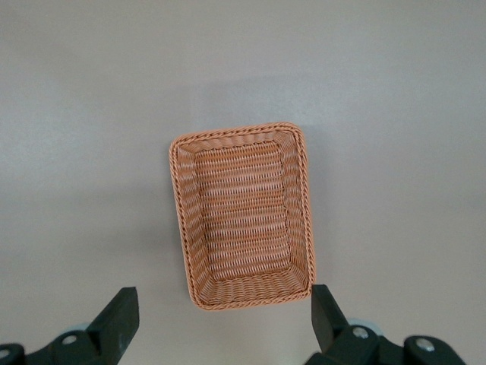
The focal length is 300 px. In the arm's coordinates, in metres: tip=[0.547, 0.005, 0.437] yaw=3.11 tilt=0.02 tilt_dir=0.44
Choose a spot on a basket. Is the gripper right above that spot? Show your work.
Basket: at (240, 182)
Going straight down, the gripper lands at: (241, 187)
Gap right in the picture ≈ -0.001 m
Gap up in the picture ≈ 0.008 m
Picture right, in the arm's axes = (cos(yaw), sin(yaw)) = (cos(3.11), sin(3.11)) = (-1.000, 0.032)
Picture up, in the arm's axes = (-sin(yaw), cos(yaw)) = (-0.032, -1.000)
Move = gap right × picture right + gap up × picture up = -0.001 × (-1.000, 0.032) + 0.008 × (-0.032, -1.000) = (0.001, -0.008) m
Target = tip + move = (0.547, 0.005) + (0.001, -0.008) = (0.548, -0.003) m
Distance to move = √(0.001² + (-0.008)²) = 0.008 m
Lined up (within 0.02 m)? 0.008 < 0.02, so yes
